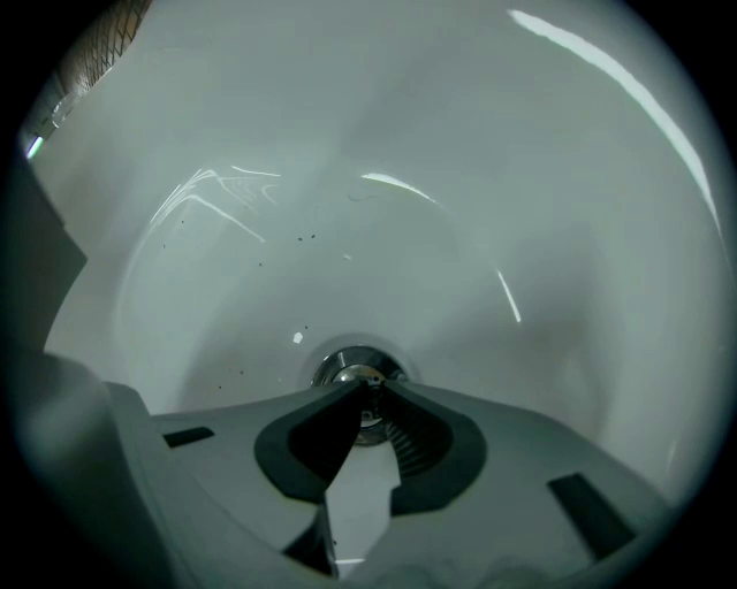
how far away is the point at (525,227) from the camera in this shot
10.3 cm

Along the viewing direction, how far away is the point at (379,205)?
13.8 cm

The point at (390,230) to the point at (371,206), how far?
2.9 cm

What is the distance between the camera and the point at (390,230)?
13.3 cm

